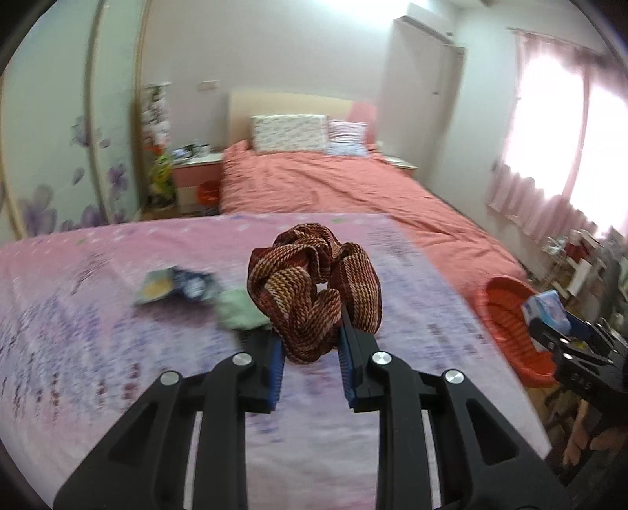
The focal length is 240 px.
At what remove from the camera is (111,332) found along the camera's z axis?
21.2cm

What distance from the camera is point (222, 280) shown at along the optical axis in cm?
31.8

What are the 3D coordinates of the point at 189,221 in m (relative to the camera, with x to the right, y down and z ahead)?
(-0.244, -0.070, 0.433)

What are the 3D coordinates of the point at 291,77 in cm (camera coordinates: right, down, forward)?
(-18.8, -158.2, 170.5)

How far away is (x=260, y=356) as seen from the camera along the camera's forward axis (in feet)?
0.247

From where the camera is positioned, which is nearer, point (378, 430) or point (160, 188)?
point (378, 430)

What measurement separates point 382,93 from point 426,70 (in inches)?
28.44

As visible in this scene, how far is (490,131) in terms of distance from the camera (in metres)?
1.833

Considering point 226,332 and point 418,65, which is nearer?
point 226,332

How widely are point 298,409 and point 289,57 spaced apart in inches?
92.22

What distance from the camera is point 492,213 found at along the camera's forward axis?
2066 mm

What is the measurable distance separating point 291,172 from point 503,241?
225.2cm

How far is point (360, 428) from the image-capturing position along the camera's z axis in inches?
7.15

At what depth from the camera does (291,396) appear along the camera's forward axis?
20.5cm

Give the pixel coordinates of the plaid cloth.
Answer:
[314,290]

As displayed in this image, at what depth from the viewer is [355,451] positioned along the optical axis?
0.163 meters

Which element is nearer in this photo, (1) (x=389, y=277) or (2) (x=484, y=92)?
(1) (x=389, y=277)

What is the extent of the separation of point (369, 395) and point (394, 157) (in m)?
2.866

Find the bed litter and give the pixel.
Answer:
(173, 285)
